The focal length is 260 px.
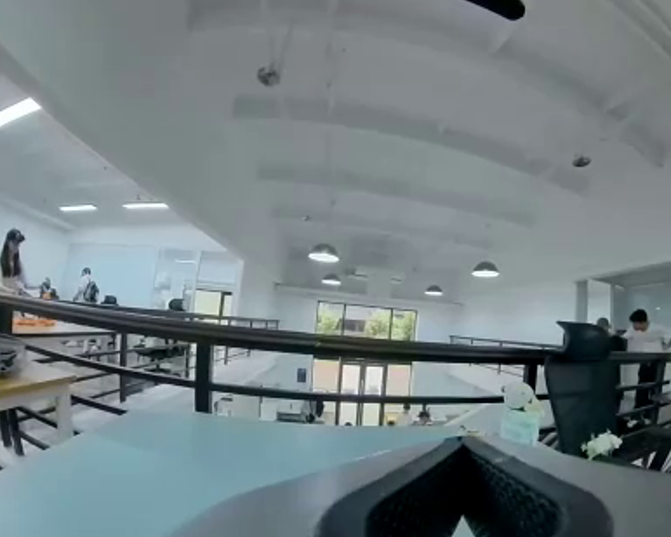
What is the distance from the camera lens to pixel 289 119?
3476mm

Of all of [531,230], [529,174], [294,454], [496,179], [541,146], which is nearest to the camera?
[294,454]

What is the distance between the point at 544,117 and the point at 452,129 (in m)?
1.217

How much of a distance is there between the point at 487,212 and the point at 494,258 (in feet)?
6.626

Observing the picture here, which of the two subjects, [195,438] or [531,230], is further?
[531,230]

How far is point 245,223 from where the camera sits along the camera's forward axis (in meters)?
5.138

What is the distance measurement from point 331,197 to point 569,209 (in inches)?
186.48

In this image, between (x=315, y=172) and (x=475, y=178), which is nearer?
(x=475, y=178)

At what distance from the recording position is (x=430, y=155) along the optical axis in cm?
376.3

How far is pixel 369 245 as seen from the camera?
6.585m

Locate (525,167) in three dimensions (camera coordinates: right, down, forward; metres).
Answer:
(2.812, -1.685, 3.248)

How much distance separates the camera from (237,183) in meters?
4.446

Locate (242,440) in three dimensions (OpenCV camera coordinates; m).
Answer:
(-0.250, 0.412, 0.562)

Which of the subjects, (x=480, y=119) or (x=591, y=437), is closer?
(x=591, y=437)

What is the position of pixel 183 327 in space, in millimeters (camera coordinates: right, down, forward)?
(-600, 211, 969)

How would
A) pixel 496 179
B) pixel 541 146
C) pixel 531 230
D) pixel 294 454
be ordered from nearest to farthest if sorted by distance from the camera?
pixel 294 454
pixel 541 146
pixel 496 179
pixel 531 230

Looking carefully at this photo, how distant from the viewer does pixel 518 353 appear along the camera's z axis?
0.872 metres

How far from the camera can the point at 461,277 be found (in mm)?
6482

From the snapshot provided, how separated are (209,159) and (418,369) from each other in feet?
20.768

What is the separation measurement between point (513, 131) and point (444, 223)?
2765 mm

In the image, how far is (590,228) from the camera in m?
3.525

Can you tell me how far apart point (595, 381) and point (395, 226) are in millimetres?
5502

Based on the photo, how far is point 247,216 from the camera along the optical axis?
16.853ft
